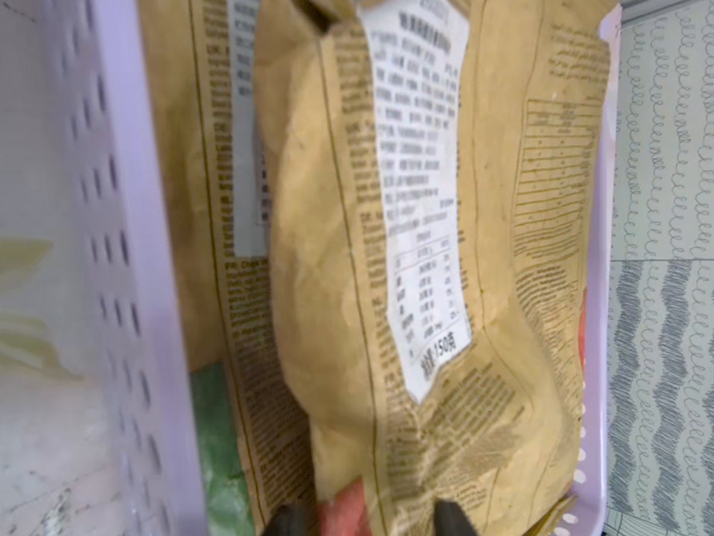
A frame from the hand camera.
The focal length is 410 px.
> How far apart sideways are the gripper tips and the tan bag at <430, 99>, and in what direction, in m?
Right: 0.016 m.
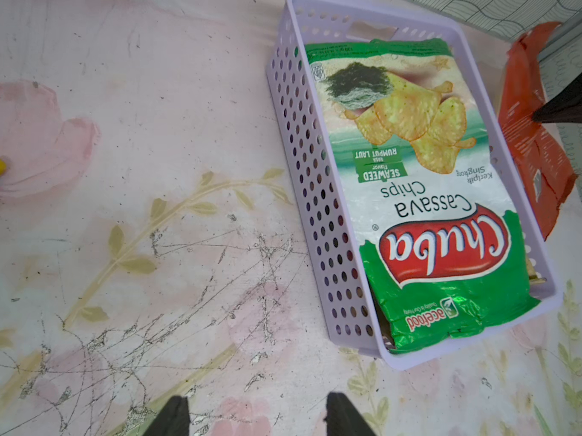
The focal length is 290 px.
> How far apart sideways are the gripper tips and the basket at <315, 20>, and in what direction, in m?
Right: 0.063 m.
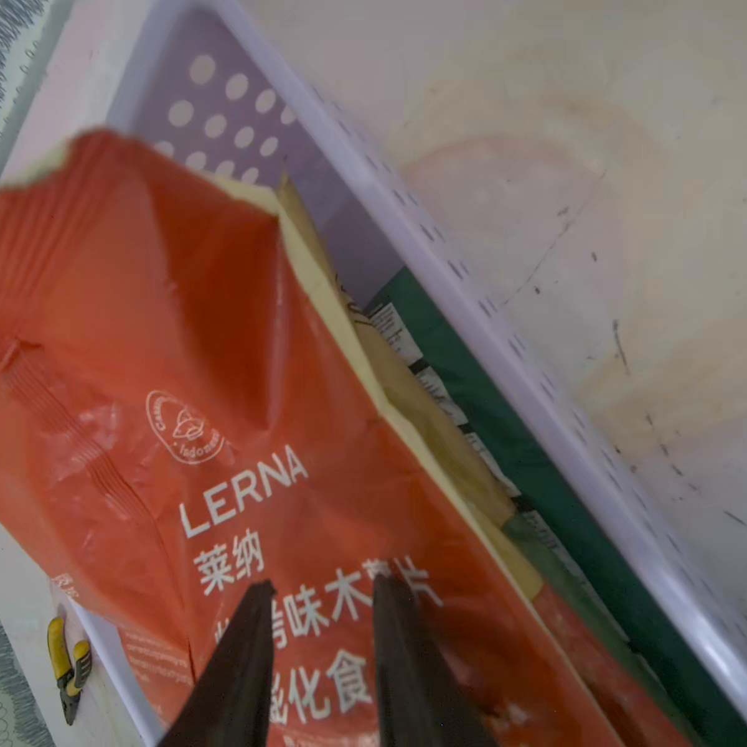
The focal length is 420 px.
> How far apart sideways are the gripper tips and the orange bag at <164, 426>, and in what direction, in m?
Left: 0.043 m.
